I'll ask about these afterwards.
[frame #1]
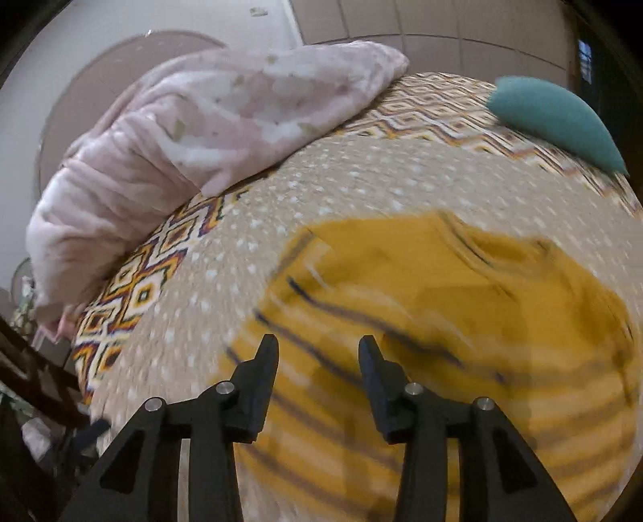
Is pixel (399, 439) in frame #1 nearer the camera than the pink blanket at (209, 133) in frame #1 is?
Yes.
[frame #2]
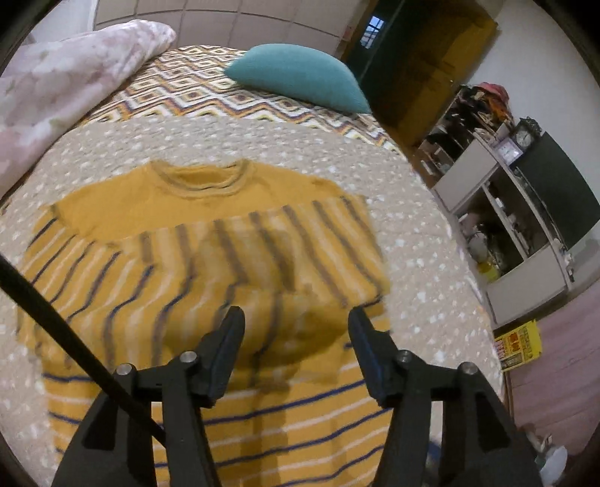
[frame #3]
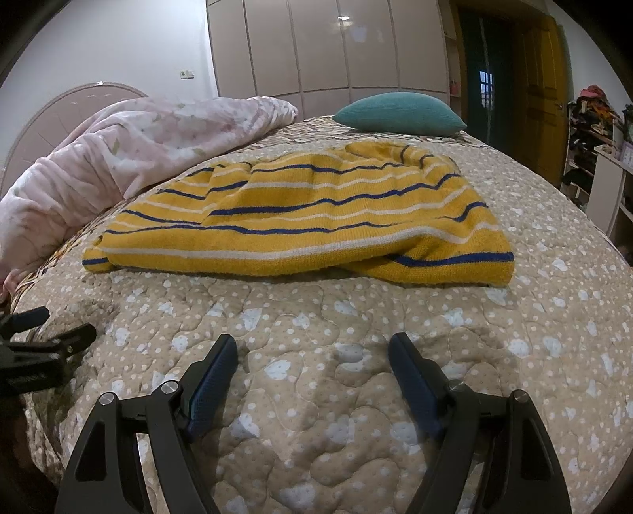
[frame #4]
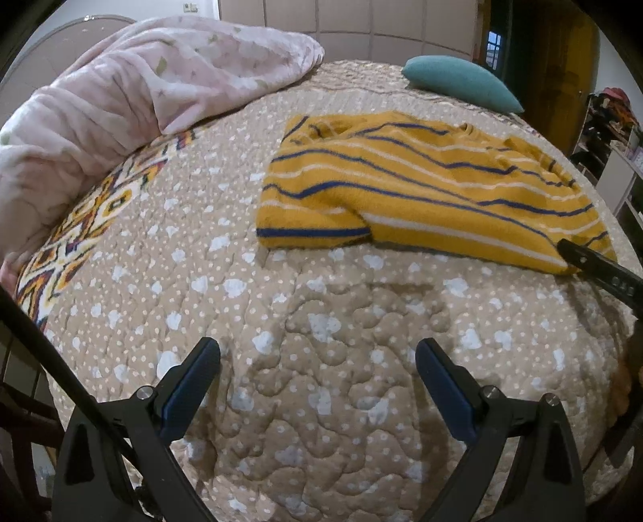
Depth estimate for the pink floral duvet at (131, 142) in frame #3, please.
42.6 centimetres.
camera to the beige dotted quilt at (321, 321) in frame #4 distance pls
13.3 centimetres.
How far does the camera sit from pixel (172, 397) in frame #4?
6.4 centimetres.
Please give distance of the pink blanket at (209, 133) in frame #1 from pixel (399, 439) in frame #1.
49.0 centimetres.
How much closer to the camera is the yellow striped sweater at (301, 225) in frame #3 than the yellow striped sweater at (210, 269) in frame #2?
4.1 centimetres.
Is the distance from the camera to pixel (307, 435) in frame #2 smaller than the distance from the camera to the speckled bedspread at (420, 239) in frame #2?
Yes.
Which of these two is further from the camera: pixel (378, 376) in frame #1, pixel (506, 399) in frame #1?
Pixel (506, 399) in frame #1.
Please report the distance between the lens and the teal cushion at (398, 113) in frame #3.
57.7 centimetres.
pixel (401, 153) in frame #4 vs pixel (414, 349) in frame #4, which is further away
Pixel (401, 153) in frame #4.
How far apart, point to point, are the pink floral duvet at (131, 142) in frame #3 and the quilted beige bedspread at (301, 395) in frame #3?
68.7 centimetres.
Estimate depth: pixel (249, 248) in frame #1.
30.5 centimetres.
